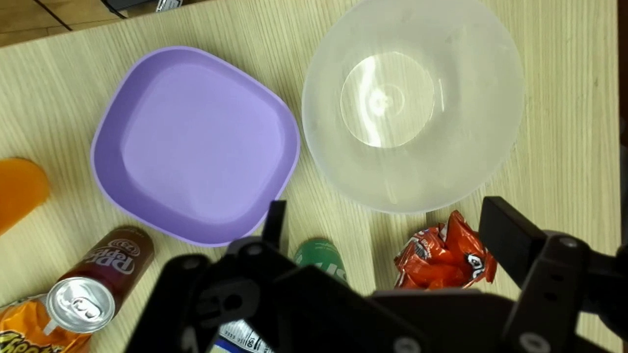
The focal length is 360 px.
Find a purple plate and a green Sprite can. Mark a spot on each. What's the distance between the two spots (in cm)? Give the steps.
Purple plate: pixel (201, 142), depth ≈ 38.1 cm
Green Sprite can: pixel (319, 255), depth ≈ 38.0 cm
Offset across the image ≈ 17.3 cm
Depth offset = 38.1 - 38.0 = 0.1 cm
Distance = √(offset across the image² + depth offset²) = √(17.3² + 0.1²) = 17.3 cm
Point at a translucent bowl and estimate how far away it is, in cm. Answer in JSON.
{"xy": [475, 103], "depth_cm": 38.0}
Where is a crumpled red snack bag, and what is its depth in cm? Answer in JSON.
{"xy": [441, 255], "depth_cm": 40.5}
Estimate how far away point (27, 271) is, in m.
0.396
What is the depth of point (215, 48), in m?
0.361
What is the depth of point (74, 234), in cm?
39.2
